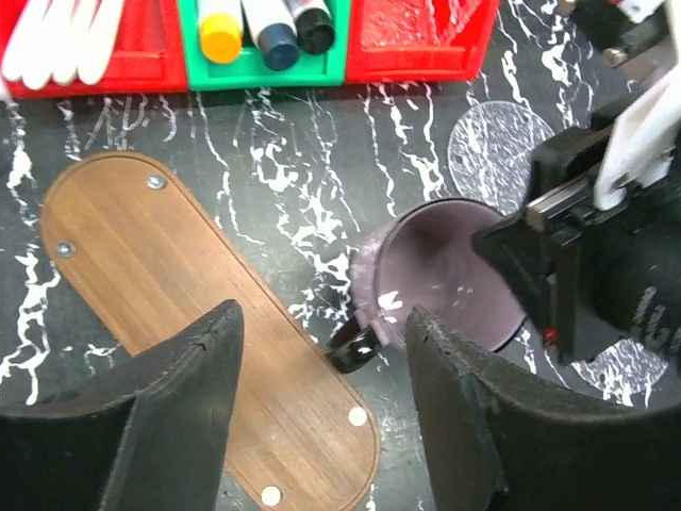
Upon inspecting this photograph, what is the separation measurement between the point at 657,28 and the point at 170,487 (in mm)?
168

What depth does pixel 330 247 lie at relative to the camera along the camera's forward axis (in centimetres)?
37.3

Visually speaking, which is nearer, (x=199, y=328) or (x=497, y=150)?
(x=199, y=328)

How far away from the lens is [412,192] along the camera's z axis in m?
0.40

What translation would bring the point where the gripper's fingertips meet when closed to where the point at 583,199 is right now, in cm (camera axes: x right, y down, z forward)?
(8.7, -3.8, 0.5)

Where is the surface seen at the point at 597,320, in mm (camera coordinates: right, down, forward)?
(99, 25, 178)

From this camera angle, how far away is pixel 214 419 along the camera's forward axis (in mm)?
111

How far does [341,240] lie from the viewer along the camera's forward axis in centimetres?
37.6

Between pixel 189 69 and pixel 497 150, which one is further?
pixel 497 150

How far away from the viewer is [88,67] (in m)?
0.30

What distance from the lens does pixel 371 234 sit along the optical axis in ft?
1.26

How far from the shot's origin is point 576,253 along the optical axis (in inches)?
6.14

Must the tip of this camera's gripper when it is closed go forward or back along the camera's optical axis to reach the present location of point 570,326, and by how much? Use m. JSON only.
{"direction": "forward", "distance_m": 0.028}

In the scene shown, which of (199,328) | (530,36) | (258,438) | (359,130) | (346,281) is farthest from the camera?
(530,36)

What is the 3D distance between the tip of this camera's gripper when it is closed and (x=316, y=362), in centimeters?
19.1

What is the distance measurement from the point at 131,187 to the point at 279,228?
0.11 meters

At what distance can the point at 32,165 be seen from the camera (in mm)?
332

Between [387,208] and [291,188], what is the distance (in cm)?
8.3

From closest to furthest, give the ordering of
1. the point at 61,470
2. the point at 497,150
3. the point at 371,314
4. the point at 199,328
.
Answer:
the point at 61,470
the point at 199,328
the point at 371,314
the point at 497,150

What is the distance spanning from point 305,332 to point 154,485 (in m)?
0.26

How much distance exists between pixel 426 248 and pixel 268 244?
135 mm

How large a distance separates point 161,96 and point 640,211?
338 millimetres

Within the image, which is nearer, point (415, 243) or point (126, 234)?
point (415, 243)

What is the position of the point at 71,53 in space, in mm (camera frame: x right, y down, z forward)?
(-179, -135, 301)

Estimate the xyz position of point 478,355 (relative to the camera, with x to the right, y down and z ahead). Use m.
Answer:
(0.030, 0.022, 0.100)

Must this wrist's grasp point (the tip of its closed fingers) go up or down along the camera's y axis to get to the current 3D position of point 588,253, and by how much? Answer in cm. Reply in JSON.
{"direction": "up", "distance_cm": 2.0}

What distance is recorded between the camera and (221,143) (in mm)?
367
